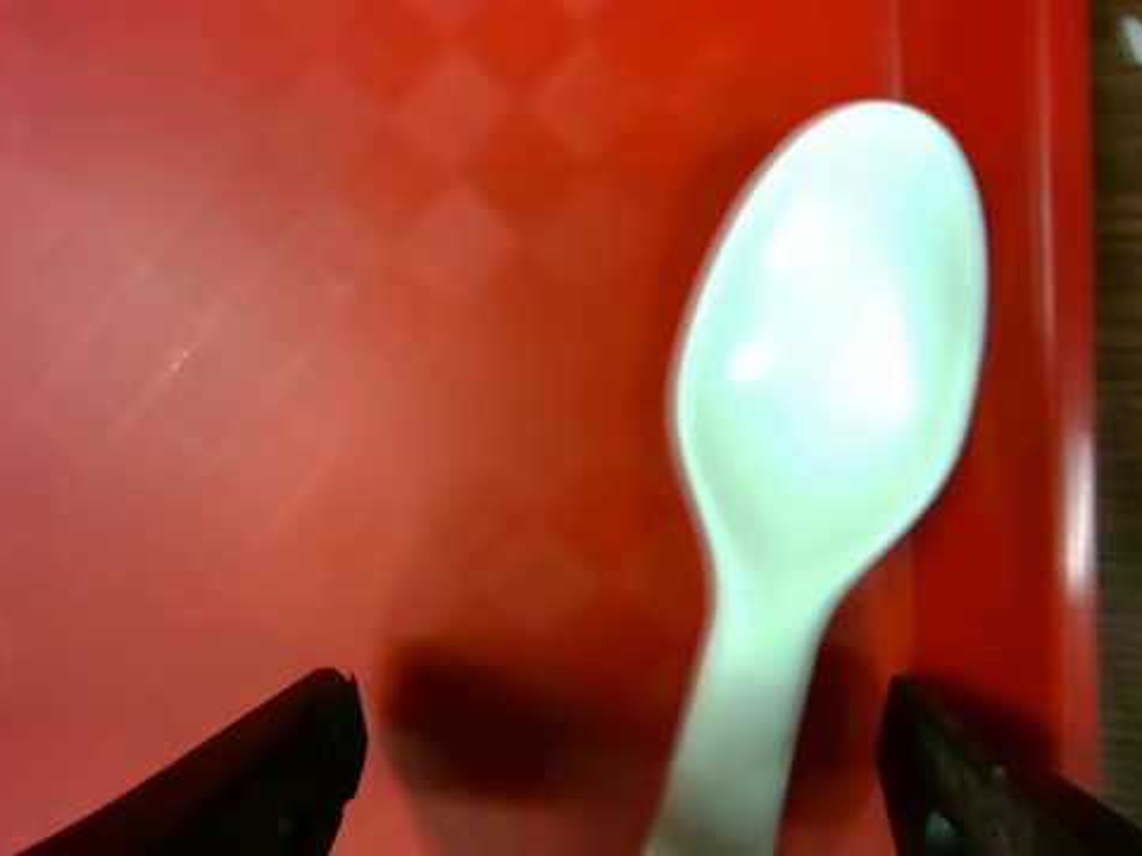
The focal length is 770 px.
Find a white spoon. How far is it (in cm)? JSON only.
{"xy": [824, 429], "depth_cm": 9.0}
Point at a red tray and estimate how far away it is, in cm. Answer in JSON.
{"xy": [217, 286], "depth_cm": 10.4}
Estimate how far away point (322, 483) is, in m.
0.10
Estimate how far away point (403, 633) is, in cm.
10.3
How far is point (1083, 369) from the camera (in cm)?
8.2
